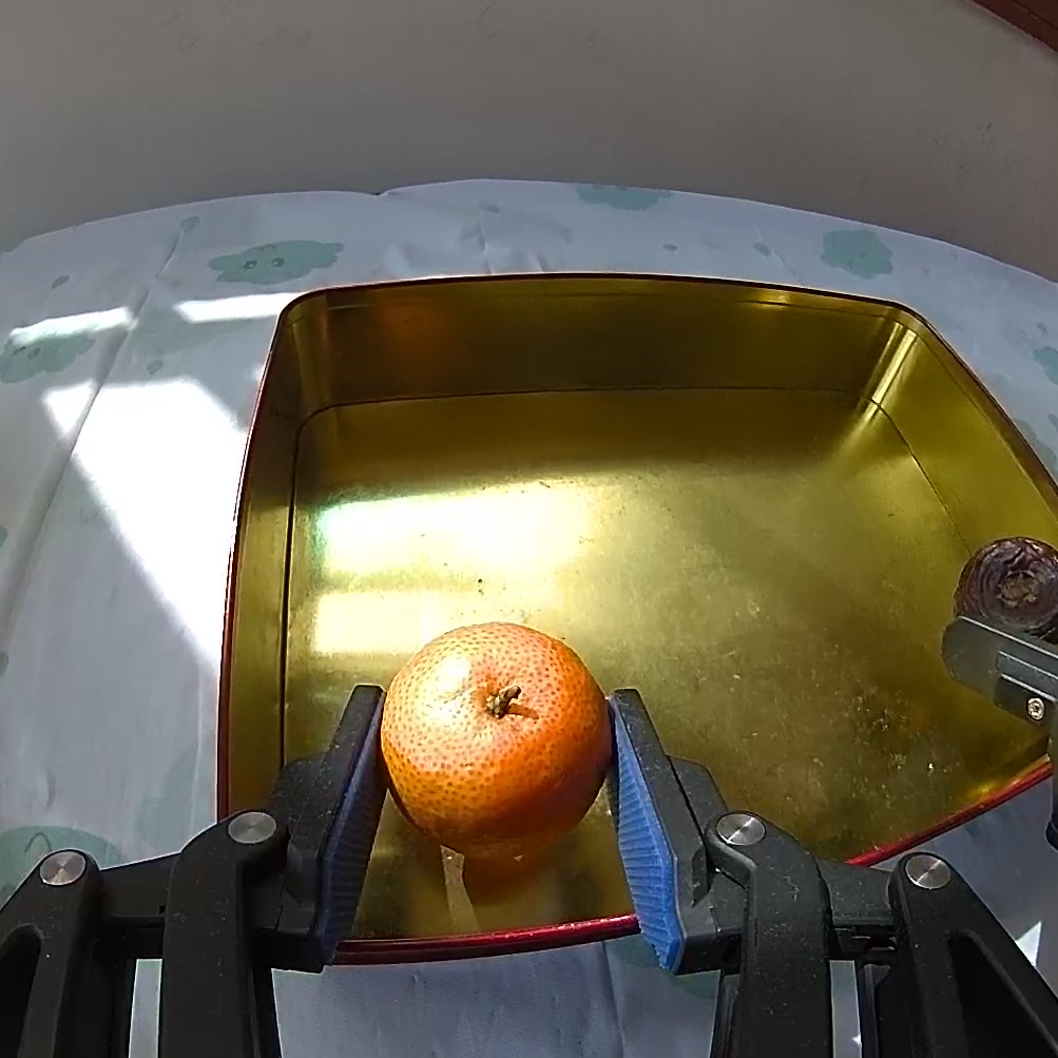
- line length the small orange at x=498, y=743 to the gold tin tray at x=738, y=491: 14.8 cm
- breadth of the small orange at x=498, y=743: 3.7 cm
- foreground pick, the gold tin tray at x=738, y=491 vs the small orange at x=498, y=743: The small orange
